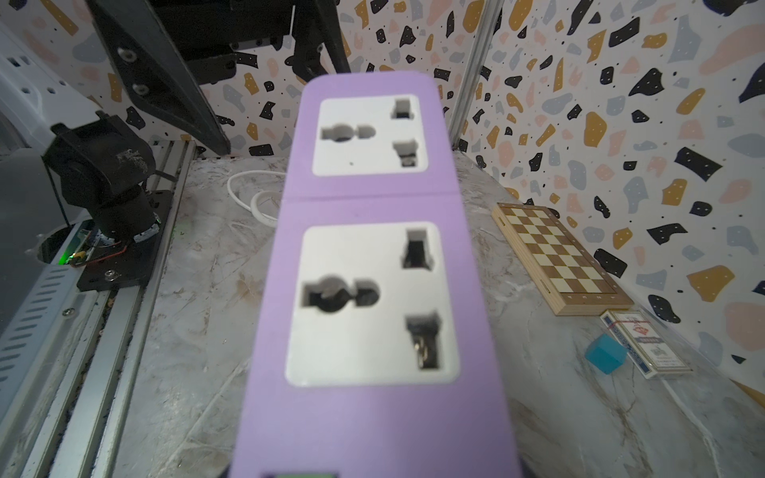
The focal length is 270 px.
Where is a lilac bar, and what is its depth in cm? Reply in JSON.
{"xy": [399, 430], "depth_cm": 4.4}
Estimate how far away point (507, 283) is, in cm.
44.1
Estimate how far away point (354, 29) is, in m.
0.618
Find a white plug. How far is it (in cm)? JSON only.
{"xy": [373, 322], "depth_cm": 5.2}
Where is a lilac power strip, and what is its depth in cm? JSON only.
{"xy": [375, 395], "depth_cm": 4.7}
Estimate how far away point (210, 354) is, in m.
0.296
